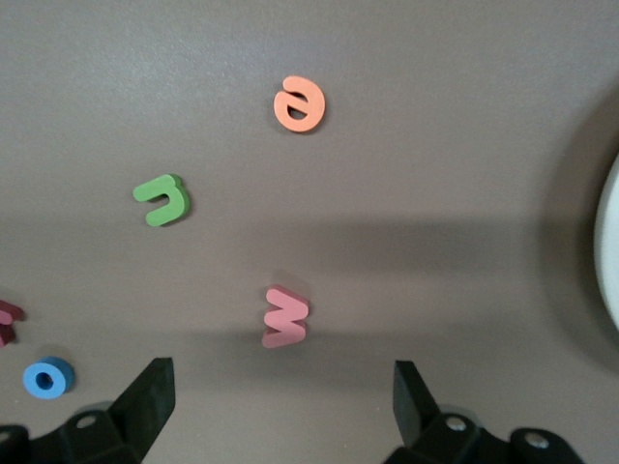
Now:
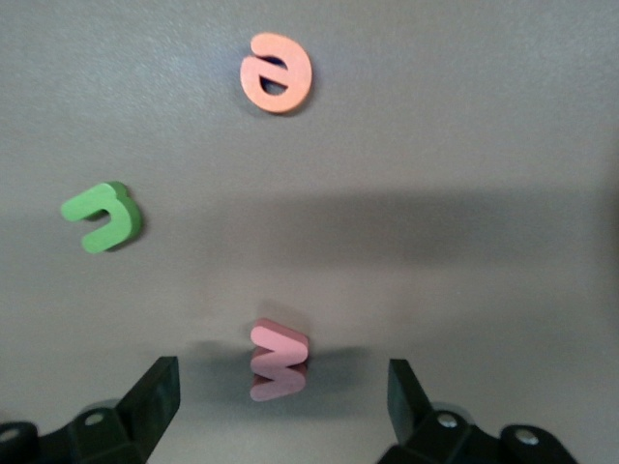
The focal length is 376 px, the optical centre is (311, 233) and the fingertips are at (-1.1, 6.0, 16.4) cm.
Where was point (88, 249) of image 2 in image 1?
[149, 223]
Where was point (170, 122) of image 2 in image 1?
[218, 133]
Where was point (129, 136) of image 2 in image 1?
[186, 141]
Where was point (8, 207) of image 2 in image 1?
[91, 188]
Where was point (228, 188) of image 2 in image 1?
[257, 184]
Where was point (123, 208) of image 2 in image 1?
[179, 194]
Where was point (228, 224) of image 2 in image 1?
[255, 211]
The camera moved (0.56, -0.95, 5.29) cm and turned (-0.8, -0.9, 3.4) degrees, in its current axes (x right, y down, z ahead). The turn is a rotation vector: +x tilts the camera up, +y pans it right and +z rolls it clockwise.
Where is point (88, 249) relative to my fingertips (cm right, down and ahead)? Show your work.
Match in image 1: (149, 223)
Lens distortion: small
Without the rotation = (149, 223) rotated by (0.8, 0.9, -3.4) degrees = (155, 227)
Shift in x = 155 - 88 = 67 px
Pixels from centre = 155 - 311 = -156 px
Depth = (focal length * move right - pixels from centre * move ahead) / shift = (376 * 0.56 - (-156) * 5.29) / 67 = (210.56 - (-825.24)) / 67 = 1035.8 / 67 = 15.5 cm
Right of the camera = (x - centre x) * depth / focal length = (88 - 311) * 15.5 / 376 = -9.2 cm
Down from the camera = (y - centre y) * depth / focal length = (249 - 233) * 15.5 / 376 = 0.7 cm
From the fingertips = (right, down, depth) - fingertips = (-9.2, 0.7, 15.5) - (-1.1, 6.0, 16.4) = (-8.1, -5.3, -0.9) cm
Would closing now pinch that exact spot? no
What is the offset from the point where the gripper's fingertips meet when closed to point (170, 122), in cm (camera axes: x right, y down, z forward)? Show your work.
Match in image 1: (218, 133)
Lens distortion: small
Without the rotation = (218, 133) rotated by (0.8, 0.9, -3.4) degrees = (218, 133)
Shift in x = 218 - 170 = 48 px
Pixels from centre = 218 - 311 = -93 px
Depth = (focal length * move right - pixels from centre * move ahead) / shift = (376 * 0.56 - (-93) * 5.29) / 48 = (210.56 - (-491.97)) / 48 = 702.53 / 48 = 14.6 cm
Right of the camera = (x - centre x) * depth / focal length = (170 - 311) * 14.6 / 376 = -5.5 cm
Down from the camera = (y - centre y) * depth / focal length = (122 - 233) * 14.6 / 376 = -4.3 cm
From the fingertips = (right, down, depth) - fingertips = (-5.5, -4.3, 14.6) - (-1.1, 6.0, 16.4) = (-4.4, -10.3, -1.8) cm
Would closing now pinch that exact spot? no
